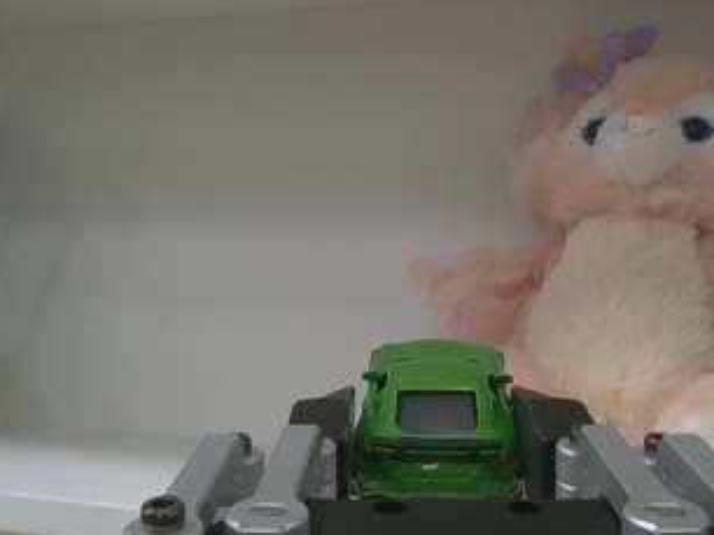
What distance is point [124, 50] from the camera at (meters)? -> around 0.735 meters
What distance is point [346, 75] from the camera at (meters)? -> around 0.665 meters
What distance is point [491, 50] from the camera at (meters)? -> around 0.629 meters
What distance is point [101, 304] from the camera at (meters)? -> around 0.724 meters
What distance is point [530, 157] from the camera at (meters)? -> around 0.540 meters
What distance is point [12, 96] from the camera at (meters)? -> around 0.772 meters
